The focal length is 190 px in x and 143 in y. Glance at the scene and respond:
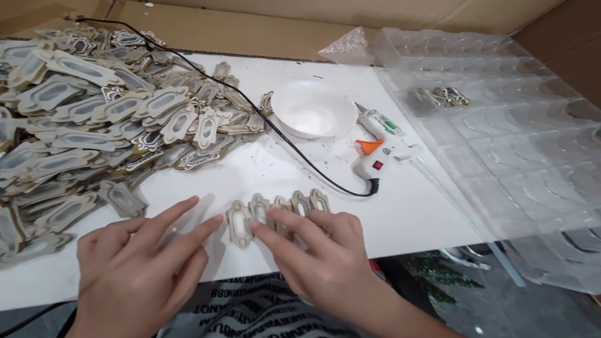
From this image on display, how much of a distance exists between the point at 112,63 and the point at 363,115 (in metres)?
0.32

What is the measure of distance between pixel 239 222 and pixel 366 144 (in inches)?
8.55

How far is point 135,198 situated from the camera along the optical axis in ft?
0.59

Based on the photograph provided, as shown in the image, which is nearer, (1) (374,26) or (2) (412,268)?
(1) (374,26)

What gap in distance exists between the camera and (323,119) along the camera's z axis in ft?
0.88

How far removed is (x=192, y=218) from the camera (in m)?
0.20

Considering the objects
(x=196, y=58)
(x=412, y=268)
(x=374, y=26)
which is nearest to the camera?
(x=196, y=58)

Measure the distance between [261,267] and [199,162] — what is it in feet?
0.53

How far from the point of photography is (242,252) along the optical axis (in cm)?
20.6

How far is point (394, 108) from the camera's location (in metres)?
0.35

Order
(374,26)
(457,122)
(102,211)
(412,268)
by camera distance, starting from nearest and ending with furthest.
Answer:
(102,211), (457,122), (374,26), (412,268)

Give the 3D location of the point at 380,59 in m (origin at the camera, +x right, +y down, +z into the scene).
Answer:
(0.157, -0.287, 0.362)

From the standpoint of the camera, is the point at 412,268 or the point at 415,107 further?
the point at 412,268

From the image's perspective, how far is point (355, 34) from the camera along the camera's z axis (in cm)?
32.7

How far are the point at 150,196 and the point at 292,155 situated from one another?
179 millimetres

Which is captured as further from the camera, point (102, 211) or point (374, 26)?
point (374, 26)

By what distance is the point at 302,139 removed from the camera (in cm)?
27.4

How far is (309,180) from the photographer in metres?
0.25

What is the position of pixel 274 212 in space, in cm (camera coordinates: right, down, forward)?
(-2.5, 5.3, 18.3)

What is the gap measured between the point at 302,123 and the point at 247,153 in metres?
0.10

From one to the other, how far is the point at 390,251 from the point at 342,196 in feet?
0.30

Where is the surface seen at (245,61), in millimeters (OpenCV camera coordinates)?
(-94, -247, 288)

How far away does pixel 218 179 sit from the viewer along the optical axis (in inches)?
8.60
